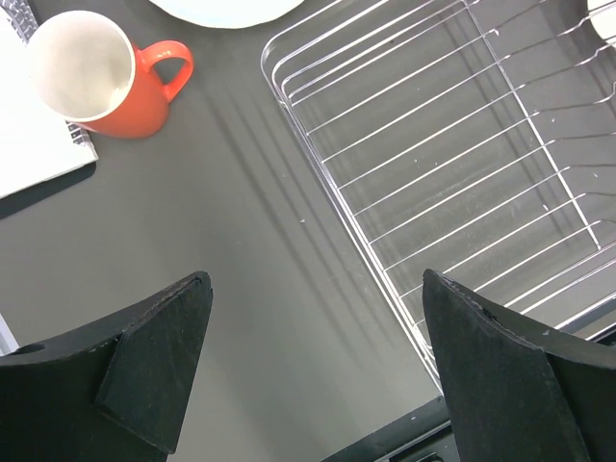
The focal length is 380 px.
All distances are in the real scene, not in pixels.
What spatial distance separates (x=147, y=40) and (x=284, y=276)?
0.277 metres

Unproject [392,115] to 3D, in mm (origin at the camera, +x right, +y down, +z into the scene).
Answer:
(80, -117, 381)

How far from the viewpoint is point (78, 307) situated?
38.2 centimetres

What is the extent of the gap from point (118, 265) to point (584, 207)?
1.582 ft

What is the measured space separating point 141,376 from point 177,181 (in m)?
0.316

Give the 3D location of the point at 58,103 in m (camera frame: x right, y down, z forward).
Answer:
(-0.201, -0.101, 0.293)

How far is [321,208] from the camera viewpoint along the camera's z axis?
0.382 meters

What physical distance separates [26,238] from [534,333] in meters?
0.454

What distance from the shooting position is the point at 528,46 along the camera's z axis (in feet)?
1.233

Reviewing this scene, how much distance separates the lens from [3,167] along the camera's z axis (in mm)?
370

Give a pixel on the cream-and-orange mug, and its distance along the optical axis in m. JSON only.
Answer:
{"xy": [101, 77], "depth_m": 0.348}

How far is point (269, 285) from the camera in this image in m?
0.383

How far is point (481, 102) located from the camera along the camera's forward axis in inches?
15.00

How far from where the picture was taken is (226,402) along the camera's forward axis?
385mm

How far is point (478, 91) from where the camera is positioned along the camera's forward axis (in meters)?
0.381
